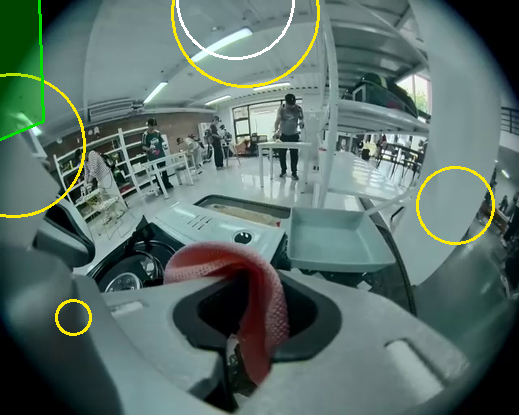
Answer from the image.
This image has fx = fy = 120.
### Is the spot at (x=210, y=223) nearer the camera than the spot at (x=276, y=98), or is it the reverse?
The spot at (x=210, y=223)

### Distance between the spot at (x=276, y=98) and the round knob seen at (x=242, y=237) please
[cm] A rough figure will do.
626 cm

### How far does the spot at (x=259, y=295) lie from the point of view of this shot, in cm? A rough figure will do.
9 cm

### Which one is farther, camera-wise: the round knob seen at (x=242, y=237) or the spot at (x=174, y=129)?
The spot at (x=174, y=129)

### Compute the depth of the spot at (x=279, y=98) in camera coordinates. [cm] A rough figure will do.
413 cm

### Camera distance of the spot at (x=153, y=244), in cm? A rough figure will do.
16 cm

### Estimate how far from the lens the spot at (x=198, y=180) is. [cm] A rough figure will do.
294 cm

